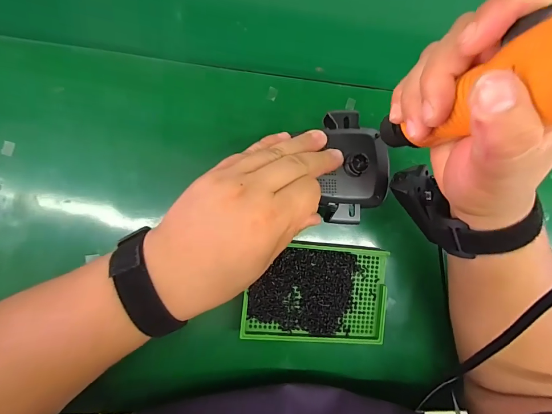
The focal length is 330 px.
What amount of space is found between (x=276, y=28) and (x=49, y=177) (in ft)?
1.37

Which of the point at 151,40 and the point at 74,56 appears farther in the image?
the point at 151,40

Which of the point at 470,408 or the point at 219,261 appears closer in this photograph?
the point at 219,261

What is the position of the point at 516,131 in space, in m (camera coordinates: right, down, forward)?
(0.093, -0.029, 0.119)

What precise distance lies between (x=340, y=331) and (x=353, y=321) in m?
0.02

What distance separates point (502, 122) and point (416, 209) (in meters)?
0.14

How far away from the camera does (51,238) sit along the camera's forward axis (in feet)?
1.06

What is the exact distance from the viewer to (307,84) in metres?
0.34

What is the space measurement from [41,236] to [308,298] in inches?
9.83

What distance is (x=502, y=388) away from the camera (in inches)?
10.38

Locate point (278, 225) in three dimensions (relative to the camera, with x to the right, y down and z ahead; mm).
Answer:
(3, 12, 214)

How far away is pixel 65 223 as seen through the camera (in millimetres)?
322

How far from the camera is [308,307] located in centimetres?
31.6

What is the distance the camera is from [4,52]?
324mm

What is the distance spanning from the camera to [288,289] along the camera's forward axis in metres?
0.32

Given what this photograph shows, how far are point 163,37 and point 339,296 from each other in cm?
43.5

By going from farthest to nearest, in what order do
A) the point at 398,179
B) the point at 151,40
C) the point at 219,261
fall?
the point at 151,40, the point at 398,179, the point at 219,261

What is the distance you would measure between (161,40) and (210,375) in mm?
445

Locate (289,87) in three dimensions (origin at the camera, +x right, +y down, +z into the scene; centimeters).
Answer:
(1.6, -12.1, 33.8)

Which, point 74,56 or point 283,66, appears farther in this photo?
point 283,66

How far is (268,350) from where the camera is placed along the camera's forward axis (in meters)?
0.33

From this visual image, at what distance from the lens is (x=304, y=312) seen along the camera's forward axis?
31.7 cm

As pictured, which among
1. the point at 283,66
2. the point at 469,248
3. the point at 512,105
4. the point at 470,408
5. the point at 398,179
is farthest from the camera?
the point at 283,66
